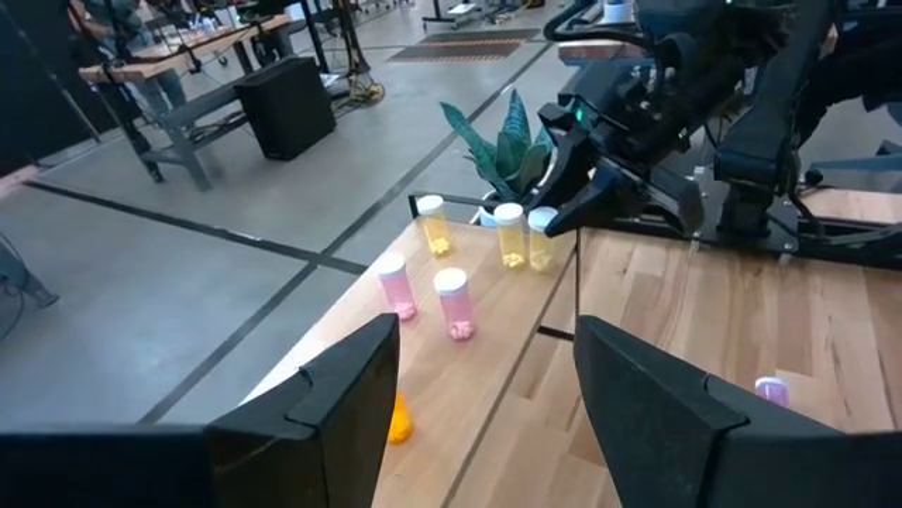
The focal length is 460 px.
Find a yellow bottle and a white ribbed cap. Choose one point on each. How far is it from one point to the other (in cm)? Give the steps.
Yellow bottle: at (509, 212), depth ≈ 43.3 cm
White ribbed cap: at (448, 281), depth ≈ 36.3 cm
Difference in the image plane ≈ 8.4 cm
Depth difference = 43.3 − 36.3 = 7.0 cm
Total distance = √(difference in the image plane² + depth difference²) = √(8.4² + 7.0²) = 10.9 cm
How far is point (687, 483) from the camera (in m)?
0.066
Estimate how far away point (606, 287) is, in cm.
62.3
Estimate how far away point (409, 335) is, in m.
0.408
